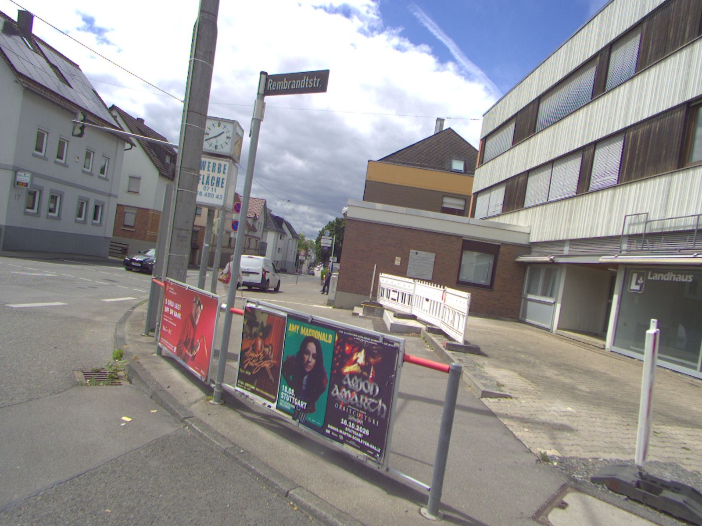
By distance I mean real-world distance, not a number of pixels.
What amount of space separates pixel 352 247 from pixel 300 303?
11.4ft

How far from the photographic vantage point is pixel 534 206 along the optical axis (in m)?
17.5

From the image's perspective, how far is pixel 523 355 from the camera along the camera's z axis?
9.11m

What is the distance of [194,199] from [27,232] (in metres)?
22.6

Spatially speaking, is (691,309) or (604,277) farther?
(604,277)

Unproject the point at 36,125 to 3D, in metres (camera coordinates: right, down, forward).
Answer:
(-16.92, -7.11, 23.53)

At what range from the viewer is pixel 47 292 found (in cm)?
1094

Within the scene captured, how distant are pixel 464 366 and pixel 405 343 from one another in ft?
9.53

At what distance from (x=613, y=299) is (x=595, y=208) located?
336 cm

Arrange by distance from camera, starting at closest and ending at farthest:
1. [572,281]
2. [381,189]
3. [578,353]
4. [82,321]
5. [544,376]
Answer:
[544,376]
[82,321]
[578,353]
[572,281]
[381,189]

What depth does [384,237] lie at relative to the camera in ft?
56.6

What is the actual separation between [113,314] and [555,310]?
13.3 metres

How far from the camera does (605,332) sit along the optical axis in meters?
14.3

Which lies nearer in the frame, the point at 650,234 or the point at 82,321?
the point at 82,321

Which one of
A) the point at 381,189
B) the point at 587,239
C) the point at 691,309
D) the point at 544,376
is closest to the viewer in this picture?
the point at 544,376

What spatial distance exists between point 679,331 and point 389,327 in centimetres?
793

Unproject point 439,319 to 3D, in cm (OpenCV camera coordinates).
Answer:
(221, 137, 1075)

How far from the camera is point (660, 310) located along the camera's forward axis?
461 inches

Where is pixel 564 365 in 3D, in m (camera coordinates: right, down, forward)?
(4.20, 1.95, 8.46)

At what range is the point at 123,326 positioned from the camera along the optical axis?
8.04 meters

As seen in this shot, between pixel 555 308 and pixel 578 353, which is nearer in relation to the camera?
pixel 578 353

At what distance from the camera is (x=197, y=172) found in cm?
700

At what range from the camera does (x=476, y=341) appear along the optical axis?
1024cm
